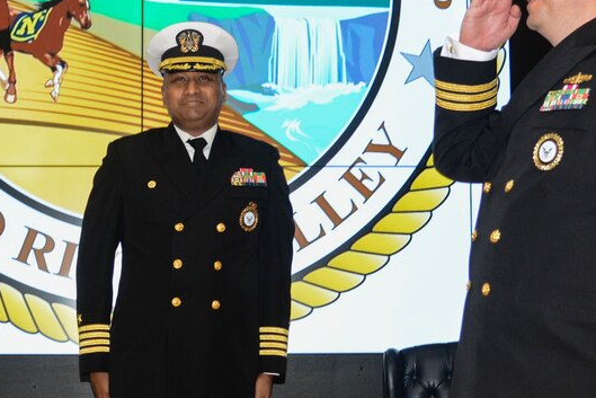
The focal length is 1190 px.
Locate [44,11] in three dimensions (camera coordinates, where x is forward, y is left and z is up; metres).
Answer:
(4.04, 0.87, 0.64)

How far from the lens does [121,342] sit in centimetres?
315

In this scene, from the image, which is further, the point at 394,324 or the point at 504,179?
the point at 394,324

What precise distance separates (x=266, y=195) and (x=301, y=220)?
0.76 metres

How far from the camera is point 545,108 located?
1931 millimetres

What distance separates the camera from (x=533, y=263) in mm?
1843

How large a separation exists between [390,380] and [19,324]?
1.24m

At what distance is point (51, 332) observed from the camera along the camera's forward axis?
12.9 feet

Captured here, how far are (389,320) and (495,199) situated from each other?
2.14m

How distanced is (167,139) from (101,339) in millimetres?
591

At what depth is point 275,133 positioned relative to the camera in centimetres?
410

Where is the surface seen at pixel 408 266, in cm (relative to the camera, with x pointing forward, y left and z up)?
(409, -37, -23)

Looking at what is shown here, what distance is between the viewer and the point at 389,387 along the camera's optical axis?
147 inches

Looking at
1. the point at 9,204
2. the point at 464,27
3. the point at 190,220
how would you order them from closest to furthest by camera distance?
1. the point at 464,27
2. the point at 190,220
3. the point at 9,204

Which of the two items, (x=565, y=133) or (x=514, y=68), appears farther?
(x=514, y=68)

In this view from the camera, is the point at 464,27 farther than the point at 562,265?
Yes

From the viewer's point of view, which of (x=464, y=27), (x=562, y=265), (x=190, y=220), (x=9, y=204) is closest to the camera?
(x=562, y=265)

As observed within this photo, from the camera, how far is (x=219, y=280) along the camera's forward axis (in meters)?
3.18

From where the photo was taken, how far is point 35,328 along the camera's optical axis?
155 inches

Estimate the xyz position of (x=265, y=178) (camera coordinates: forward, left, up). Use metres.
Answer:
(3.34, 0.09, 0.06)

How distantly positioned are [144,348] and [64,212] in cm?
103

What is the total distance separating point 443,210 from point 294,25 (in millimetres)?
815

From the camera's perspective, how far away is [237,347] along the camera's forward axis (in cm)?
314
